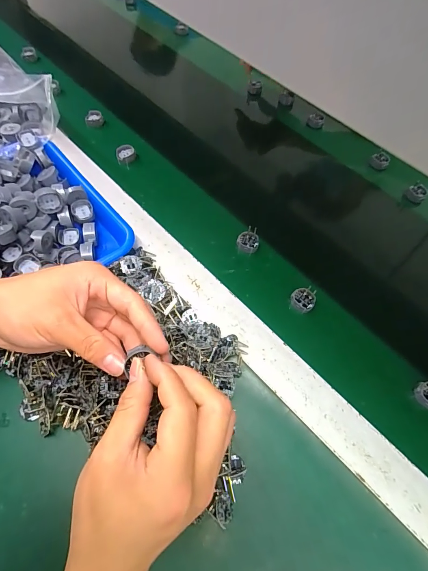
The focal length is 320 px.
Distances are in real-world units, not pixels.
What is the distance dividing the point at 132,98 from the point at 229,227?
648mm

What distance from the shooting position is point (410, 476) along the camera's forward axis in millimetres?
306

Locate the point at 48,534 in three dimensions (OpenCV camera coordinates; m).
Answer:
(-0.140, 0.211, 0.271)

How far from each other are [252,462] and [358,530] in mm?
105

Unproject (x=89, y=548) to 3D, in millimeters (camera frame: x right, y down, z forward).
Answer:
(-65, 138, 168)

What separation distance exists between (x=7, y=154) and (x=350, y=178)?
2.591 feet

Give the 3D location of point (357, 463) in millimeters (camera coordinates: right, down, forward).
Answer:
(138, 172, 309)

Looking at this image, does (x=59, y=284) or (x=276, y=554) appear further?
(x=276, y=554)

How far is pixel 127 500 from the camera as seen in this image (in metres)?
0.163

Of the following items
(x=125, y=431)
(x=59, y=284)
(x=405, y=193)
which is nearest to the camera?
(x=125, y=431)

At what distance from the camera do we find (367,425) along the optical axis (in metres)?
0.326

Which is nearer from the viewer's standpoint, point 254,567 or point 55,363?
point 254,567

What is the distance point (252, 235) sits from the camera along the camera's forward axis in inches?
17.08

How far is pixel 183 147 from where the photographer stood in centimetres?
85.5

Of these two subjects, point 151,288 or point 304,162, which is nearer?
point 151,288

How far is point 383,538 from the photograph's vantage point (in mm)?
282

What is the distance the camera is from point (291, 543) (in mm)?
277

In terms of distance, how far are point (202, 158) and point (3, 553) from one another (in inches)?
32.28

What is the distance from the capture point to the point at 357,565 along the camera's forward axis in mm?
272

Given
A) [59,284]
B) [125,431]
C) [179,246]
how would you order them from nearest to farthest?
1. [125,431]
2. [59,284]
3. [179,246]

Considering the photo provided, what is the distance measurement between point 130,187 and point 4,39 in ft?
1.518

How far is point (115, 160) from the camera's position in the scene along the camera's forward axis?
49.9 centimetres

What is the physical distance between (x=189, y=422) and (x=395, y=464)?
0.251 m
